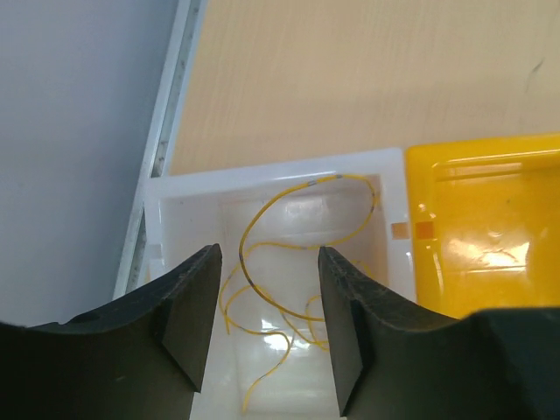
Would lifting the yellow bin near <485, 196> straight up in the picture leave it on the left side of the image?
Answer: No
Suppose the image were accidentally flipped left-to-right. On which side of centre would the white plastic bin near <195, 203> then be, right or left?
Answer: Right
